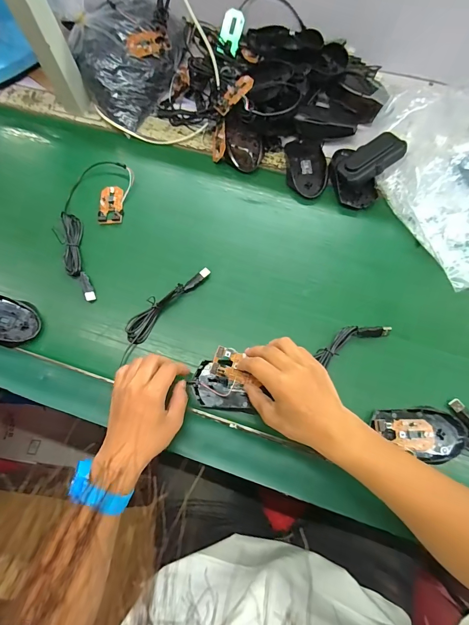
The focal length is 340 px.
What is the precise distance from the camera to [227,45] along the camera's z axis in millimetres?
637

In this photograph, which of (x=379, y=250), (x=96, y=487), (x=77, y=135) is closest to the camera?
(x=96, y=487)

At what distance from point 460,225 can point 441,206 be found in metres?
0.039

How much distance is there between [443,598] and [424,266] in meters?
0.468

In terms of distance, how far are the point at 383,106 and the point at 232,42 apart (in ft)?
1.043

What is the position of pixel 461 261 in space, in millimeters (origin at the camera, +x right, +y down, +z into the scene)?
(334, -76, 498)

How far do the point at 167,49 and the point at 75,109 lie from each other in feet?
0.643

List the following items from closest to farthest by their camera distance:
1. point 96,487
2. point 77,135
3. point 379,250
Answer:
1. point 96,487
2. point 379,250
3. point 77,135

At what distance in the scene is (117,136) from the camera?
60.0cm

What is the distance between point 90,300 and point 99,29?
47.0 centimetres

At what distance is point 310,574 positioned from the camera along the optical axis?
0.432 m

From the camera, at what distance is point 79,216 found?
1.761 feet

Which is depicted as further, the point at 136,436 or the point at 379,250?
the point at 379,250

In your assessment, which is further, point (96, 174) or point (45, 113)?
point (45, 113)

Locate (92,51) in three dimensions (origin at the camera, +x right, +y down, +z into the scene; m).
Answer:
(-0.234, -0.431, 0.558)

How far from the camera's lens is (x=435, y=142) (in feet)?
1.852

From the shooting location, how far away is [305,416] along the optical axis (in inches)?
13.19

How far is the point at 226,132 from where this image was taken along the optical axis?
551mm

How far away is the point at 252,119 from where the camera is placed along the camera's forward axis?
542 millimetres

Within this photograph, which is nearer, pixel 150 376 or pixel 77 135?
pixel 150 376

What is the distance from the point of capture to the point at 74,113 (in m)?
0.617

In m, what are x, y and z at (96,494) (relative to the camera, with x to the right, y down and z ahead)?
(-0.137, 0.181, 0.336)

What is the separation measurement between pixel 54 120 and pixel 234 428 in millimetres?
630
